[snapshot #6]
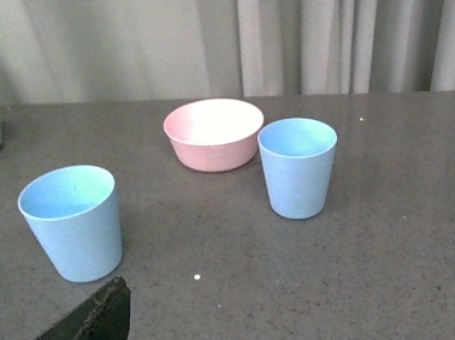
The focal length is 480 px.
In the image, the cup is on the left.
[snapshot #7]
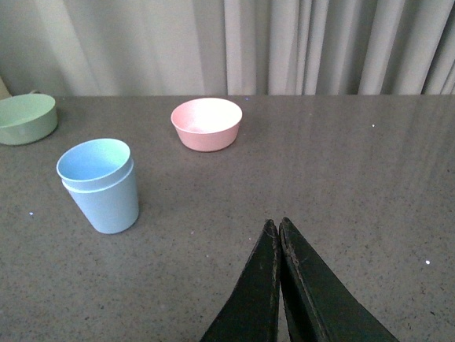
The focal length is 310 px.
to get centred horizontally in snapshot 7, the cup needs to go right.
